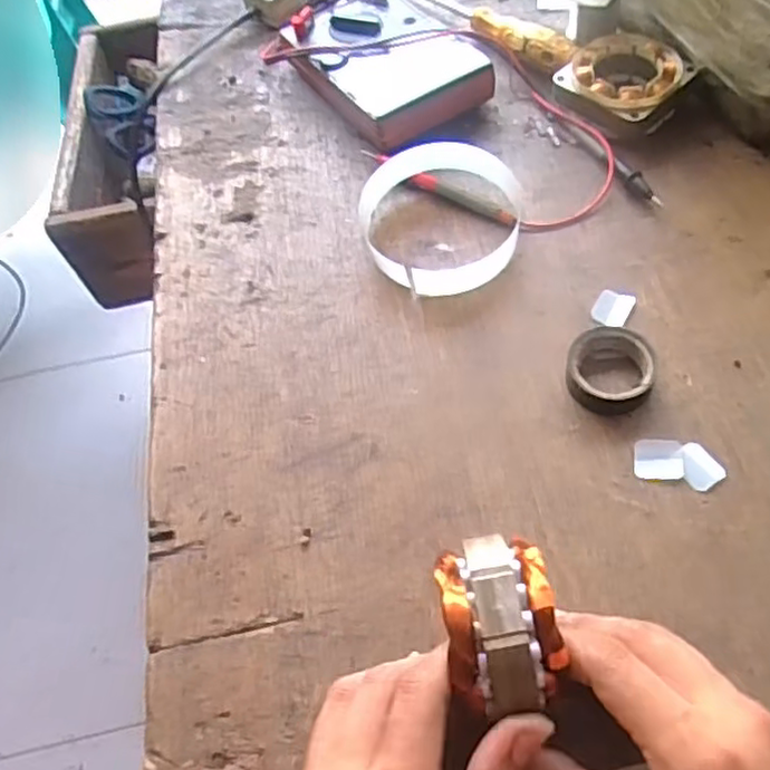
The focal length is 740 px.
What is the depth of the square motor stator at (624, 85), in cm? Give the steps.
Edge pixels: (577, 49), (674, 111)
Actual size ≈ 8.1 cm
Apparent size = √((674 - 577)² + (111 - 49)²) = 115 px
Distance from the camera = focal length · actual size / apparent size = 740 · 8.1 / 115 = 52.1 cm
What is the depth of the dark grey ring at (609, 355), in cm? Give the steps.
Edge pixels: (565, 370), (655, 370)
Actual size ≈ 4.9 cm
Apparent size = 655 - 565 = 90 px
Distance from the camera = focal length · actual size / apparent size = 740 · 4.9 / 90 = 40.3 cm
